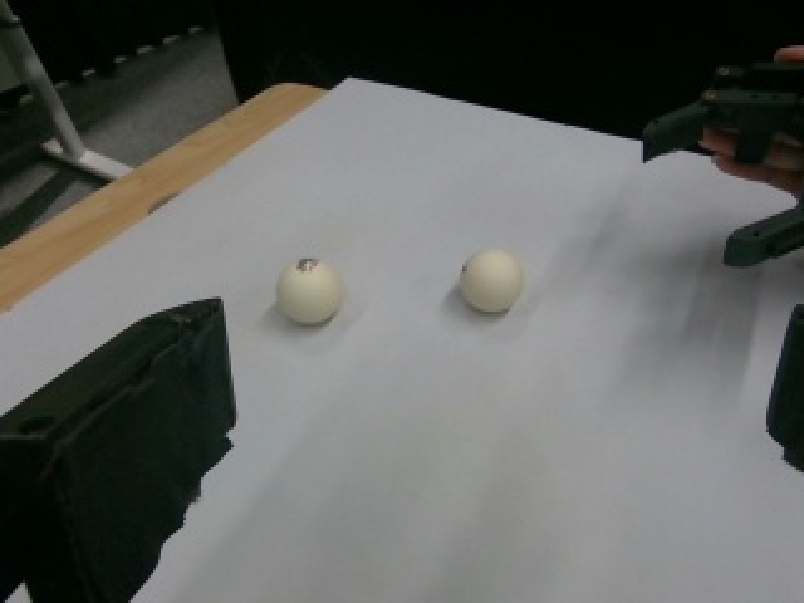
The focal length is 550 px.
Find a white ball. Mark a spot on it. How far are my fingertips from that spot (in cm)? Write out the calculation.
Where the fingertips would meet: pixel (496, 337), depth ≈ 11.4 cm
White ball: pixel (310, 292), depth ≈ 32.4 cm
Forward = object depth - fingertip depth = 32.4 - 11.4 = 21.0 cm
Right of the fingertips ≈ -9.3 cm
Down from the fingertips ≈ -1.3 cm
Total distance = sqrt(forward^2 + right^2 + down^2) = sqrt(21.0^2 + (-9.3)^2 + (-1.3)^2) = 23.0 cm
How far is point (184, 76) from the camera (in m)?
2.099
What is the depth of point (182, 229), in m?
0.414
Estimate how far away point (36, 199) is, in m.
1.522
